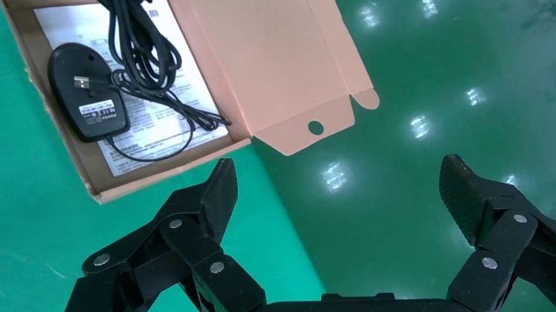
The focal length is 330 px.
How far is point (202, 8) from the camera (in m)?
0.406
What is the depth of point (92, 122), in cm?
35.7
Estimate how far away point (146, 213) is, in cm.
38.2
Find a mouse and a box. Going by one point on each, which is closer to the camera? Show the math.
Mouse: pixel (88, 93), depth ≈ 35.8 cm
Box: pixel (267, 49), depth ≈ 44.0 cm
Comparison: 35.8 < 44.0
Answer: mouse
